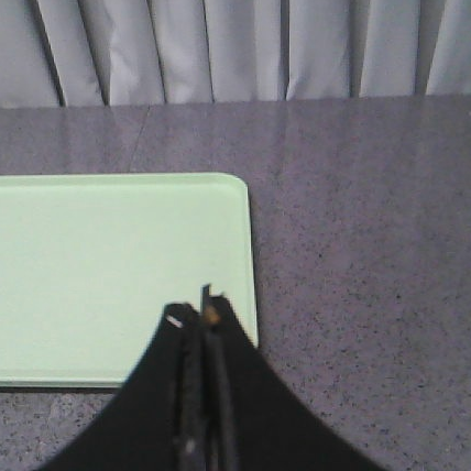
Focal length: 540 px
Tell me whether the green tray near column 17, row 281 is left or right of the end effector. Left
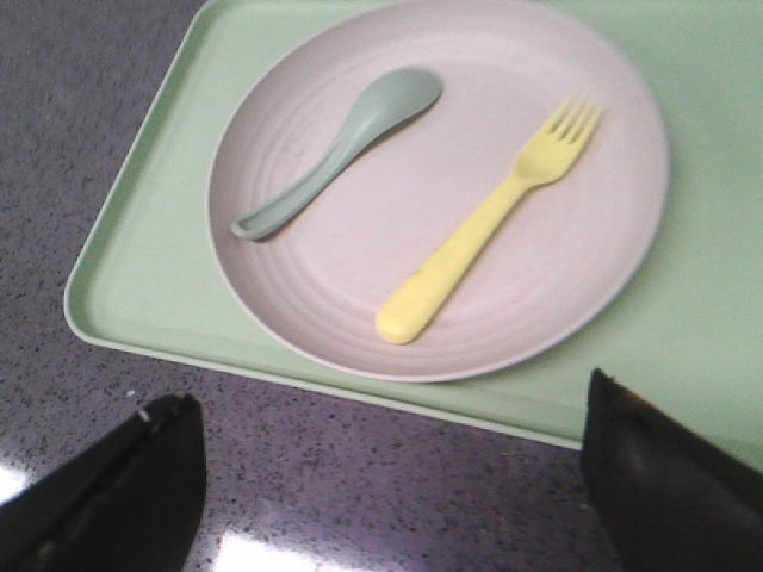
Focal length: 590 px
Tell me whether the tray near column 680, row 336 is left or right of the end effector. Right
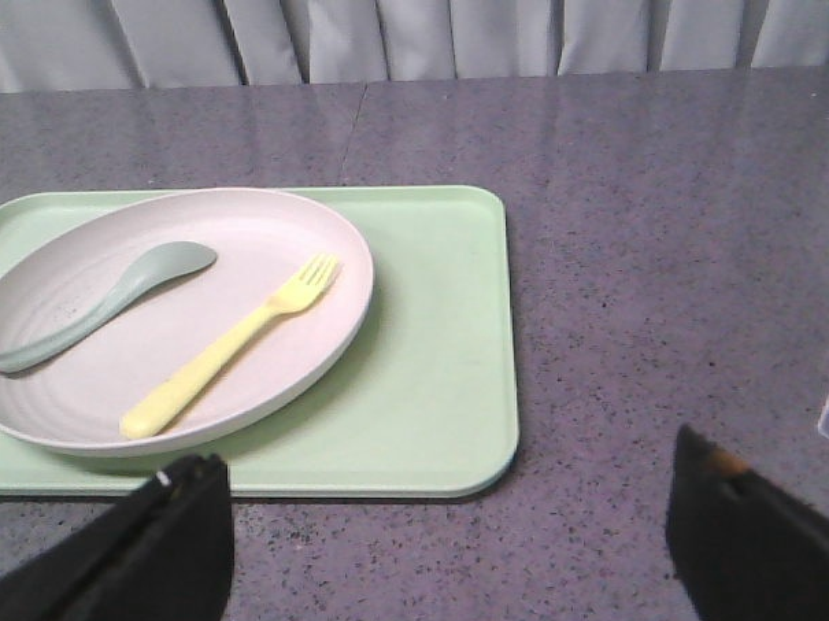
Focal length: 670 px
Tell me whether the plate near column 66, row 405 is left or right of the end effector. Left
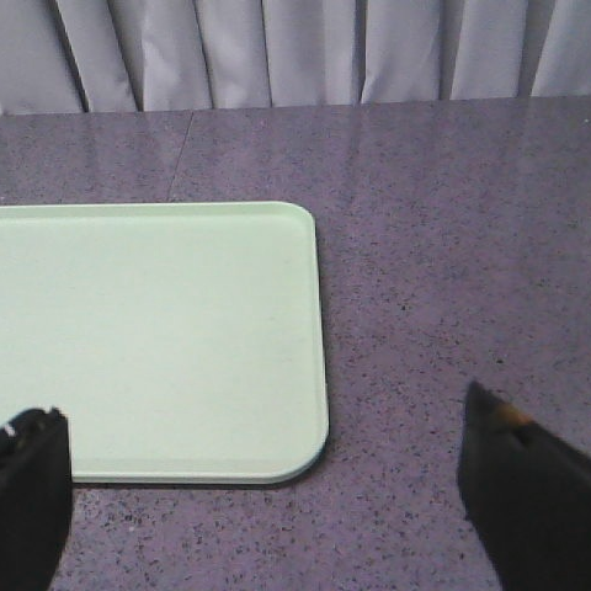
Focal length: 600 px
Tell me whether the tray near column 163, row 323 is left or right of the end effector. Left
